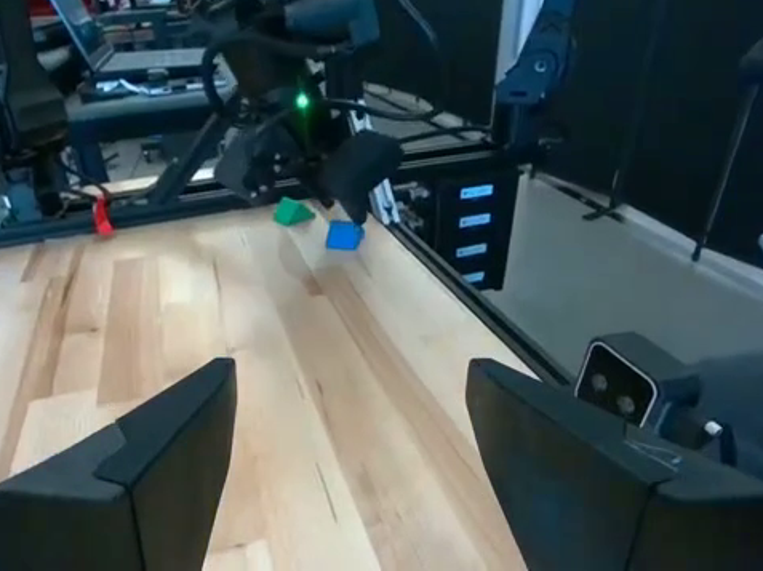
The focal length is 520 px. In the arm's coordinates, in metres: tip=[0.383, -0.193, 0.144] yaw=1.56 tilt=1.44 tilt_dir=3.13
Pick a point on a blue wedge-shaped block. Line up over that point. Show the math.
Blue wedge-shaped block: at (343, 240)
Going straight down, the gripper lands: below the image
Gap right in the image ≈ 0.019 m
Gap up in the image ≈ 0.373 m
Image right, in the arm's axes = (cos(yaw), sin(yaw)) = (cos(1.56), sin(1.56)) = (0.011, 1.000)
Image up, in the arm's axes = (-sin(yaw), cos(yaw)) = (-1.000, 0.011)
Move = gap right · image right + gap up · image up = 0.019 · (0.011, 1.000) + 0.373 · (-1.000, 0.011) = (-0.373, 0.023) m
New position = tip + move = (0.383, -0.193) + (-0.373, 0.023) = (0.010, -0.170) m
Distance to move = √((-0.373)² + 0.023²) = 0.374 m
Lined up already (within 0.02 m)? 0.374 ≥ 0.02, so no
